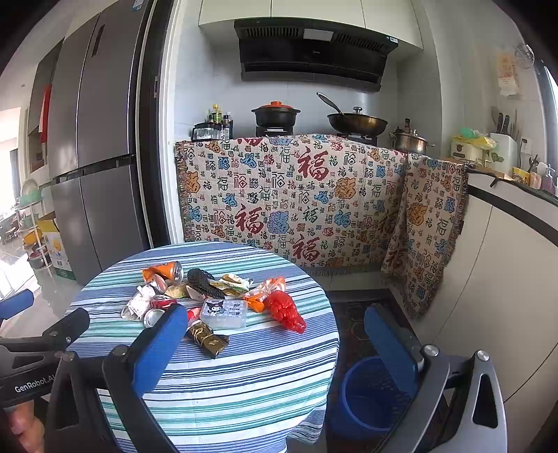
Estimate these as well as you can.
In this image, the depth of the point at (273, 193) is roughly 82.3 centimetres.
With the point at (270, 312) set to zero depth, the point at (308, 249) sits at 51.0 centimetres.
Of the point at (281, 345) and the point at (350, 351), the one farther from the camera is the point at (350, 351).
The point at (207, 394) is at a depth of 24.7 centimetres.
The point at (98, 304) is at a depth of 37.7 centimetres.
